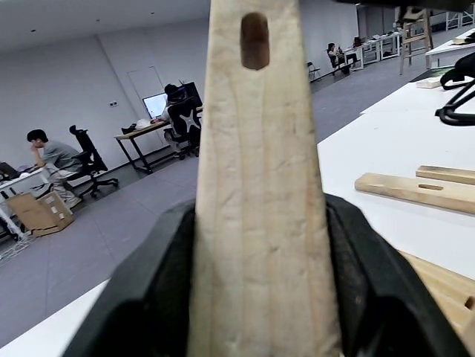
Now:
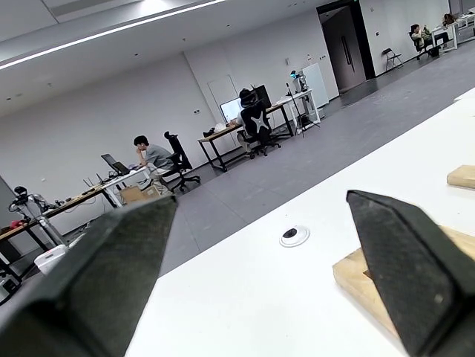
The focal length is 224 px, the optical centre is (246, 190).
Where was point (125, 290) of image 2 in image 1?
on the gripper
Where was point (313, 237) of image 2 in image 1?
hidden
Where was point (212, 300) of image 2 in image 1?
hidden
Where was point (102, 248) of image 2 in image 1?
on the gripper
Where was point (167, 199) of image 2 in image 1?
on the gripper
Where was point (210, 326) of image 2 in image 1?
out of view
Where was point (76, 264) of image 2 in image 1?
on the gripper
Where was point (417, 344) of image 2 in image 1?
on the gripper
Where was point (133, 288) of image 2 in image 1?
on the gripper
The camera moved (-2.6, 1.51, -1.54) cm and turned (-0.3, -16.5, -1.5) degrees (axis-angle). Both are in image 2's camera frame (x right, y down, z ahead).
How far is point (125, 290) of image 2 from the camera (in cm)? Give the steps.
Same point in image 1: it moves with the camera, so can't triangulate
Estimated depth: about 6.3 cm
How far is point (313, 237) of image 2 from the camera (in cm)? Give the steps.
Same point in image 1: hidden, so can't triangulate
Estimated depth: about 40.5 cm
